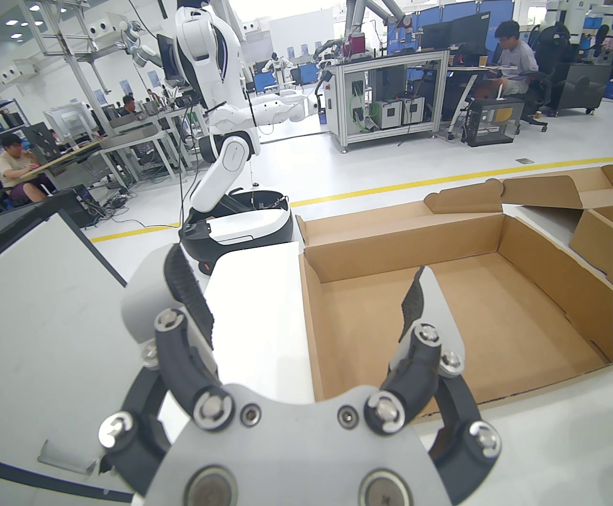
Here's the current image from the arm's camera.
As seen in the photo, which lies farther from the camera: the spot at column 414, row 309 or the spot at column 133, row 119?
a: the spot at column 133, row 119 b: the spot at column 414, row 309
a
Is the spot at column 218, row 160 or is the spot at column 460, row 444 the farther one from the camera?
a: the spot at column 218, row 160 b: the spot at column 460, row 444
a
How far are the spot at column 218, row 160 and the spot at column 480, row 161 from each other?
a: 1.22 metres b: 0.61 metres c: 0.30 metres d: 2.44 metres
d
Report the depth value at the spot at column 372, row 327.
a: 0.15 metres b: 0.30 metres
b
